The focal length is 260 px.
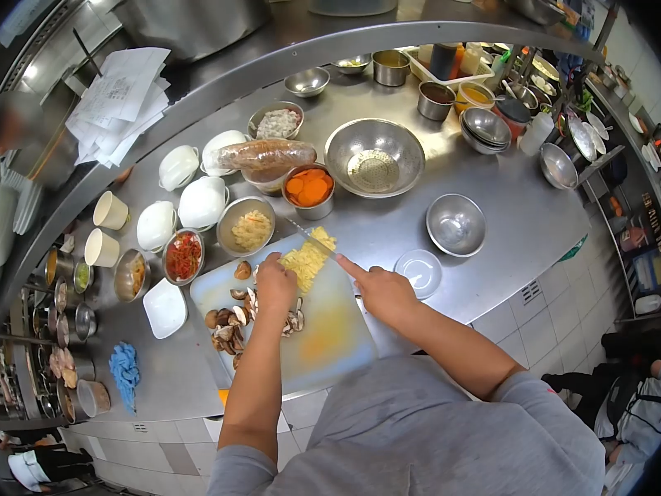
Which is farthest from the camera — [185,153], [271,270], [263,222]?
[185,153]

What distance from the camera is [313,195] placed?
0.568 metres

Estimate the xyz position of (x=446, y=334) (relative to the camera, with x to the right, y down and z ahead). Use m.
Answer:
(0.180, 0.132, 0.346)

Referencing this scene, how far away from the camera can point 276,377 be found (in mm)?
397

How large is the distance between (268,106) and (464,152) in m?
0.634

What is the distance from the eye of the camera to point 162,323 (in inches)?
21.93

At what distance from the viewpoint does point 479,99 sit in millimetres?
692

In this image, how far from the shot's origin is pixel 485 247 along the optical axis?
0.562 metres

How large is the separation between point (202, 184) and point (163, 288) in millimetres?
311

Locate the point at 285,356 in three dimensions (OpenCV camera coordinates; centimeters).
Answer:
(-9.8, 23.9, 52.1)

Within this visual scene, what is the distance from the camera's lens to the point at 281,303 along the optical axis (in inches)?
17.23

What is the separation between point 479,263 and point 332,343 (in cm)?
40.4

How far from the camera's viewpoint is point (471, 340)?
0.332 meters

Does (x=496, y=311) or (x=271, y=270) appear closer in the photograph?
(x=271, y=270)

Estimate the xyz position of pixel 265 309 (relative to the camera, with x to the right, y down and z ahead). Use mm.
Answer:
(-114, 109, 432)

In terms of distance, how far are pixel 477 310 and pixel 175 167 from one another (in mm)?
952

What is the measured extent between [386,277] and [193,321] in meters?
0.497

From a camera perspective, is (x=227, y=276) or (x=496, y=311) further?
(x=496, y=311)

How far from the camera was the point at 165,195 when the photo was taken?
0.787m

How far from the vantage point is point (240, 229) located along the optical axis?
0.635 m

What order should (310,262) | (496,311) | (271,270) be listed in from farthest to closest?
(496,311) > (310,262) > (271,270)

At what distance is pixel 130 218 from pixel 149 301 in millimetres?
403

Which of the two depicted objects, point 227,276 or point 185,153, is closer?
point 227,276
